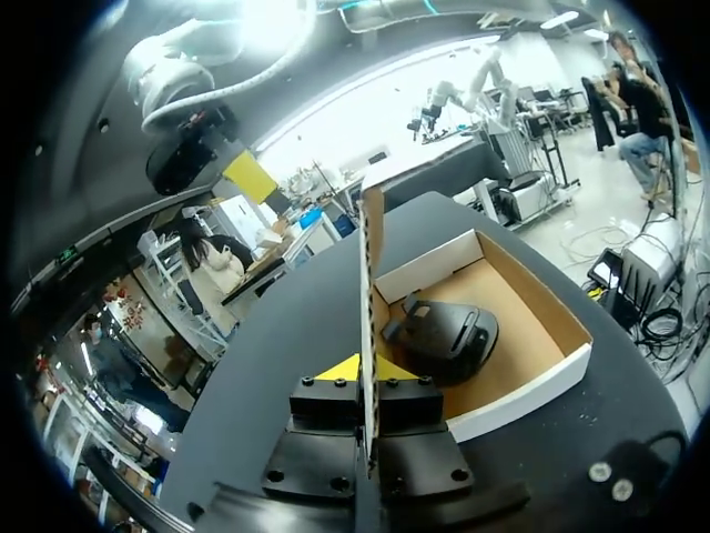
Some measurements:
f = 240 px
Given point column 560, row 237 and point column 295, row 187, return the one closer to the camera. point column 560, row 237
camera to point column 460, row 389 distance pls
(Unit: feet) 0.5
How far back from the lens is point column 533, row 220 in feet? 4.6
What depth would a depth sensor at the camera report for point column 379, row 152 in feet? 13.7
